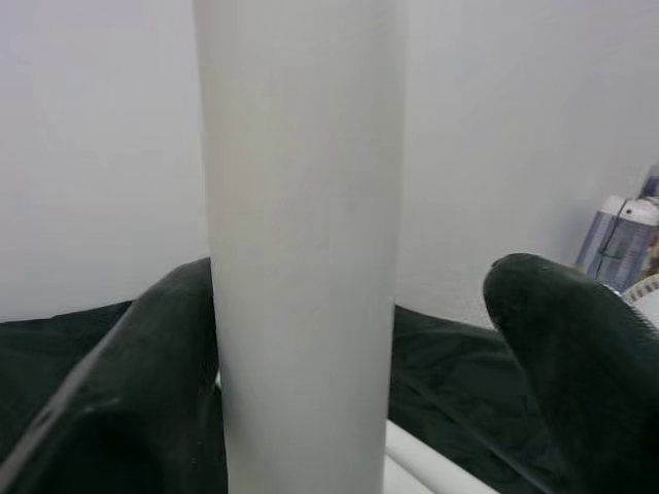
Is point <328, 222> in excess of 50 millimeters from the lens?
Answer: yes
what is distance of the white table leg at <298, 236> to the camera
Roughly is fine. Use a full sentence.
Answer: The distance between the camera and the white table leg at <298, 236> comes out to 68 millimeters.
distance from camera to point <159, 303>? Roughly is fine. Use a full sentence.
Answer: The estimated depth of point <159, 303> from the camera is 69 millimeters.
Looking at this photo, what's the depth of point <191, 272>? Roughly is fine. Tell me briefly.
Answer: Along the camera's viewing axis, point <191, 272> is 79 millimeters out.
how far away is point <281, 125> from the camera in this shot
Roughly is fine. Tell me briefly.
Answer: The z-distance from the camera to point <281, 125> is 65 millimeters.
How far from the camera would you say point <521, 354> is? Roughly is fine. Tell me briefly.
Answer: The image puts point <521, 354> at a depth of 84 millimeters.
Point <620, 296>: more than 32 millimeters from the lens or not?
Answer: yes
